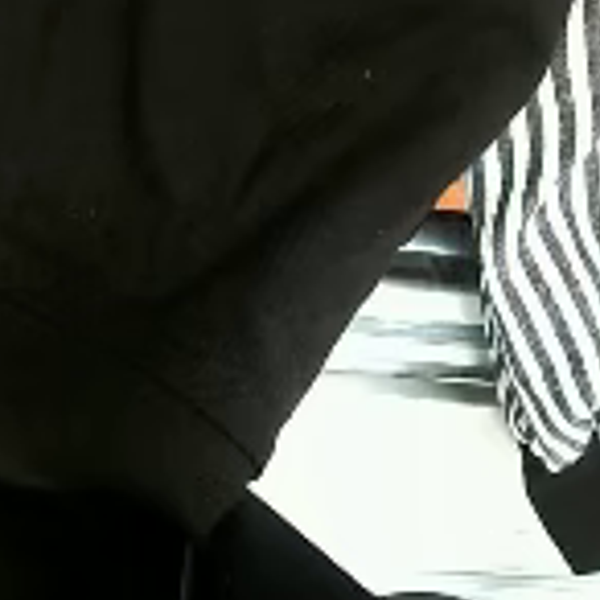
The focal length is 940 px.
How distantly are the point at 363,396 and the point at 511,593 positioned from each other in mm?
117

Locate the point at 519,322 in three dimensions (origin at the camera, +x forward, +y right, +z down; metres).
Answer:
(0.310, 0.069, 0.008)

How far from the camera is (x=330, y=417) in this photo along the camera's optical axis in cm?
36.3

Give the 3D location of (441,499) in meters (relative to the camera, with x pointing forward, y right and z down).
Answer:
(0.383, 0.057, 0.080)

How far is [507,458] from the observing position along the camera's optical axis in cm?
38.0

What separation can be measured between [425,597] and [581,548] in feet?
0.23

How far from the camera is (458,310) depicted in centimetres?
35.5

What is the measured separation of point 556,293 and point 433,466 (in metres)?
0.10

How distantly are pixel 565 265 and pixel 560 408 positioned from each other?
49 mm

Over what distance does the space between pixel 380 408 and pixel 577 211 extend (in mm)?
108

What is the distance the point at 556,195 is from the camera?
0.970ft

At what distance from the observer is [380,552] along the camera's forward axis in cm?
38.8

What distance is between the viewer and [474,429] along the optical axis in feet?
1.23

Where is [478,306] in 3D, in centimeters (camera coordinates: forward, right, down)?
(35.6, 6.5, 0.3)

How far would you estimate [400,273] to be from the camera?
0.35 meters

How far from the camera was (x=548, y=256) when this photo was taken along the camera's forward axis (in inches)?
11.88

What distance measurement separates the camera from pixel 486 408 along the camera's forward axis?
14.60 inches
